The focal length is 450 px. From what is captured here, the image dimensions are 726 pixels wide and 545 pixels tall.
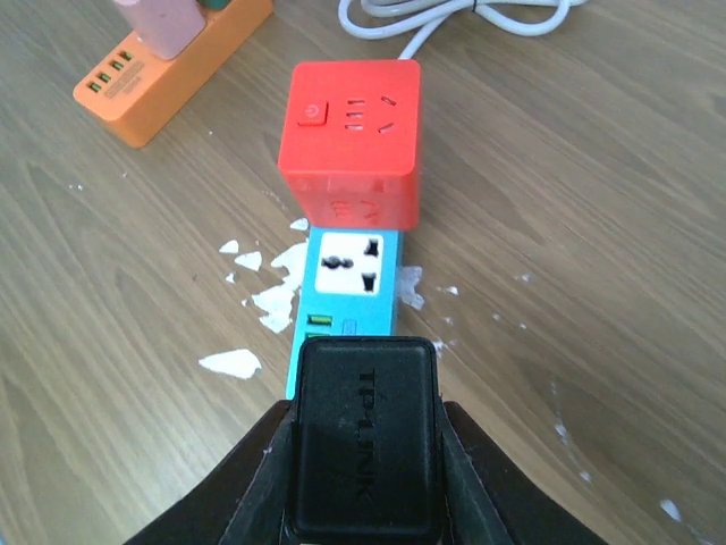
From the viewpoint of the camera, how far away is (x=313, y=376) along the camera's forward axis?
89 millimetres

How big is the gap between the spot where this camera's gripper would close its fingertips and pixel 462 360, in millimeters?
156

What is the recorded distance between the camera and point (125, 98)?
0.296 m

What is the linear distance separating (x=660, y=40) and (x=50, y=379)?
1.474 feet

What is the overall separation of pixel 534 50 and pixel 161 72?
257mm

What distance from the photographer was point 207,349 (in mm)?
262

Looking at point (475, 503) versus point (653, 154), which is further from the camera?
point (653, 154)

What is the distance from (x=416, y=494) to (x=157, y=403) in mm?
235

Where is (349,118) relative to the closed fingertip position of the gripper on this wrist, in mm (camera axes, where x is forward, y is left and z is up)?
(96, 7, 100)

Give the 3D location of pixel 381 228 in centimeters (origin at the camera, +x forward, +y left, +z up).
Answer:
(23.7, -0.9, 2.4)

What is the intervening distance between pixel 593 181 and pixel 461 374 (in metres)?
0.143

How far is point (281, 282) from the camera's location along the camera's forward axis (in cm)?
27.0

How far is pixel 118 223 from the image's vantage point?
0.985 ft

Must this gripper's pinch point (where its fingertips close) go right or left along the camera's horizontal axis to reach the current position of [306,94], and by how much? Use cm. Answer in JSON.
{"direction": "left", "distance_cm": 2.6}

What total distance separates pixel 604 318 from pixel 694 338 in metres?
0.045

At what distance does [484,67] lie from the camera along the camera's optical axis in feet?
0.999

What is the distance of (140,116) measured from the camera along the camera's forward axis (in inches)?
11.91

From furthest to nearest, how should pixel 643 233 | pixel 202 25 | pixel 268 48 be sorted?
pixel 268 48 > pixel 202 25 > pixel 643 233

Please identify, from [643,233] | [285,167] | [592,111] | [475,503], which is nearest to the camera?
[475,503]

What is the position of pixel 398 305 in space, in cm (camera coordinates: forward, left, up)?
(25.6, -2.0, -1.8)

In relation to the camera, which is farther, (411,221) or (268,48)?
(268,48)

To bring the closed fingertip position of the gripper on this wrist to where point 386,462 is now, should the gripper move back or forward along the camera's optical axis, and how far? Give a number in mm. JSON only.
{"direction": "back", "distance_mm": 17}

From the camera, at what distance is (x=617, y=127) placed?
27.7cm

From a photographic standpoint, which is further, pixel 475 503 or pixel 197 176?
pixel 197 176

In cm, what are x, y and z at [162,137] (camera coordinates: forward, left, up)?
(32.0, 14.6, 9.9)

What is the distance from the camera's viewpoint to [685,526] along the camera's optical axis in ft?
0.671
